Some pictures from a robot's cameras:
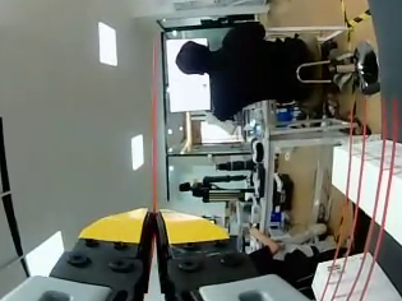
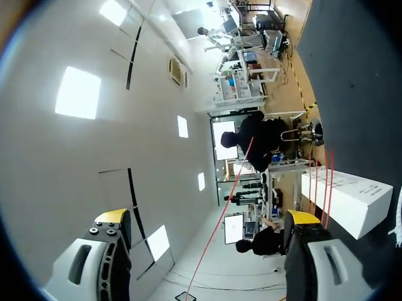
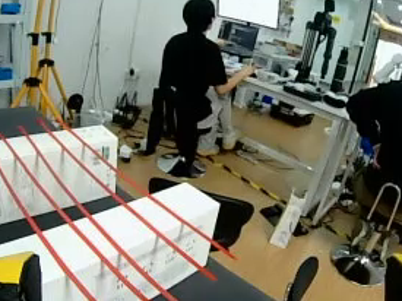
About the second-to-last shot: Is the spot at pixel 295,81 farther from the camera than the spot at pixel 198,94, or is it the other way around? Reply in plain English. Looks like the spot at pixel 198,94.
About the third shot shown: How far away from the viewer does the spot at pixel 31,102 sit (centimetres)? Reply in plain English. 181cm from the camera.
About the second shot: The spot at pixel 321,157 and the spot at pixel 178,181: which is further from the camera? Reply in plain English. The spot at pixel 178,181 is more distant.
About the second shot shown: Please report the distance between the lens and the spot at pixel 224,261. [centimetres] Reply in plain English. I'd say 238cm.
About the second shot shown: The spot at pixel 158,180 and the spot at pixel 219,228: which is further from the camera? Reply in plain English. It's the spot at pixel 219,228.
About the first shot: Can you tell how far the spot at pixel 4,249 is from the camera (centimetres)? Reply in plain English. Looks like 161cm.
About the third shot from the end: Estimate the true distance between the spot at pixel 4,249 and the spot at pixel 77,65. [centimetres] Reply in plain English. That's roughly 211cm.
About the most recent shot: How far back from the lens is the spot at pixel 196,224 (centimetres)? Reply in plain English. The spot at pixel 196,224 sits about 35cm away.
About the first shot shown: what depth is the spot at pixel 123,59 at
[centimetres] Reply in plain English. 407cm or so.
